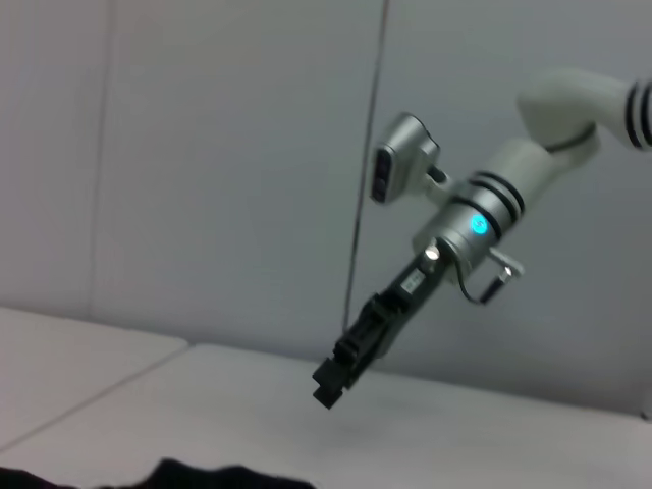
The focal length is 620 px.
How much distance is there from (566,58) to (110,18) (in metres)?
0.60

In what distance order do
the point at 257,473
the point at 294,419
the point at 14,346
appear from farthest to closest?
the point at 14,346
the point at 294,419
the point at 257,473

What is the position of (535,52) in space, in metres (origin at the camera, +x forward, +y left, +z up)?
(0.756, -0.261, 0.236)

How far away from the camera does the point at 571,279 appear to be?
0.78 m

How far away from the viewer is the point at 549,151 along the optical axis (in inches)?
22.96

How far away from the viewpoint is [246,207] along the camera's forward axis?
0.85 metres

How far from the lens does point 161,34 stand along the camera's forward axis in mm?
848

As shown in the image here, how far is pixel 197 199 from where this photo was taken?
86.2cm

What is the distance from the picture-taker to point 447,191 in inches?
23.02

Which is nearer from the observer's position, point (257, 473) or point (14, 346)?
point (257, 473)

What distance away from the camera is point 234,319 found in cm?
87.0

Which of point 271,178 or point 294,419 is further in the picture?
point 271,178

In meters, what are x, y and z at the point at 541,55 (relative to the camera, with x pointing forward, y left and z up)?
(0.755, -0.268, 0.232)

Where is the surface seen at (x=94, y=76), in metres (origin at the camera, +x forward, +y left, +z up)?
(0.872, 0.313, 0.238)

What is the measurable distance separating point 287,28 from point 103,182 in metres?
0.34

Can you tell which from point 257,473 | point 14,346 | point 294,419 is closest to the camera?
point 257,473

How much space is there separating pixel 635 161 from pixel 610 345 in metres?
0.23

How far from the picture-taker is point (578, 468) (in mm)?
583

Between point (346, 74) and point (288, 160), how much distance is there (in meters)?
0.13

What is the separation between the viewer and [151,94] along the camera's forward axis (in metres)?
0.86

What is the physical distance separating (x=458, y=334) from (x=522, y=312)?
84 mm

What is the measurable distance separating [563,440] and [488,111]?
0.39m

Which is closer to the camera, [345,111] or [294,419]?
[294,419]
